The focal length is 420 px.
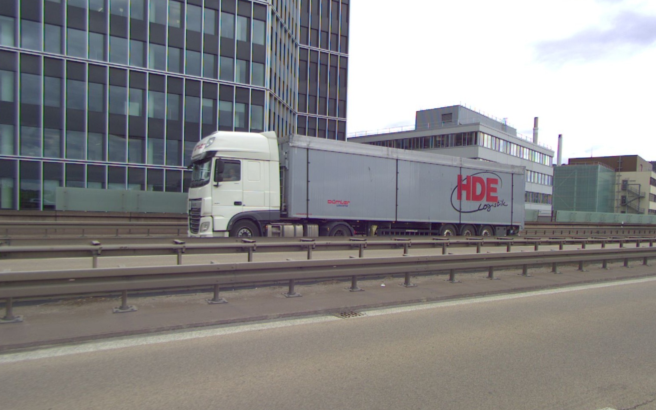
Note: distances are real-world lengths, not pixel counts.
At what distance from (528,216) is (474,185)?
4490 mm

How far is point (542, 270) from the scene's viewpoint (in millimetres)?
10953

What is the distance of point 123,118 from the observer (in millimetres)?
38167

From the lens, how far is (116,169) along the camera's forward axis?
38.2 meters

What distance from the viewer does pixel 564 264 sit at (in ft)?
39.8

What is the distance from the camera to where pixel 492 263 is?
1135cm

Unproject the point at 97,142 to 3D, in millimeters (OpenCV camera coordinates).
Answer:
(-20580, -5380, 37704)

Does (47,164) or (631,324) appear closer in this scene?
(631,324)

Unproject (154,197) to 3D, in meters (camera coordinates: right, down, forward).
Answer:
(-8.51, -0.37, 20.61)

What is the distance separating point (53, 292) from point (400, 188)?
44.8ft

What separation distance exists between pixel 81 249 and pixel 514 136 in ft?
246

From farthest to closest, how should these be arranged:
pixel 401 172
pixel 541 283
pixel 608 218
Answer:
pixel 608 218
pixel 401 172
pixel 541 283

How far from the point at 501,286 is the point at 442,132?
58795 millimetres

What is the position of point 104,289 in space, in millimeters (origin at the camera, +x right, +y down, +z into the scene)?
(-3371, 1227, 6307)

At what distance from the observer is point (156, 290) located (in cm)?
675

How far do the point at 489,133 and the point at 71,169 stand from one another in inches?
2178

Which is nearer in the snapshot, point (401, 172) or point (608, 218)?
point (401, 172)

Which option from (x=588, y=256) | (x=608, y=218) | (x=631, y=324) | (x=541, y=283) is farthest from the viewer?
(x=608, y=218)

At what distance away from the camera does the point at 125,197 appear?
1992 centimetres

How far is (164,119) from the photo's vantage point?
40126 mm

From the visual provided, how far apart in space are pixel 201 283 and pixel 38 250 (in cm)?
260

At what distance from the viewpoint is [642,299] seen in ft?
26.0

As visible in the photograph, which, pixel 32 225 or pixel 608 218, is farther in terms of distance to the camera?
pixel 608 218
